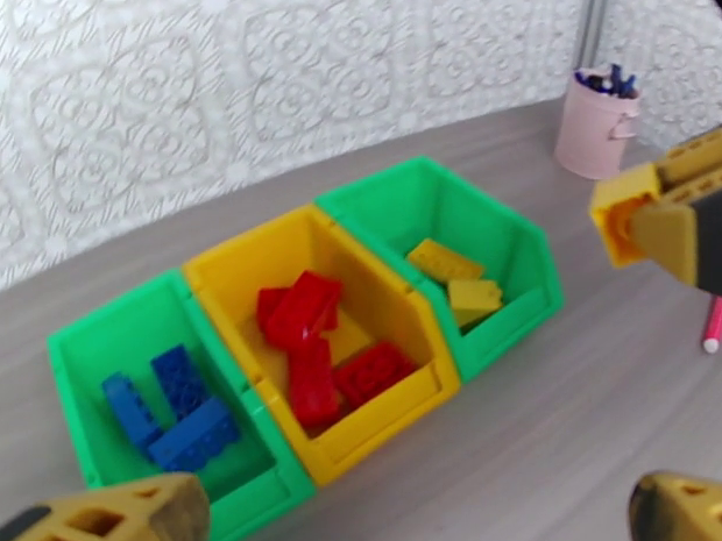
A hand reaching in from which edge of the photo is more likely to knock the blue brick seen at x=200, y=436, right or left?
left
A crop window starts centred on the image; to move it farther from the blue brick seen at x=200, y=436, should it slide left or right?
right
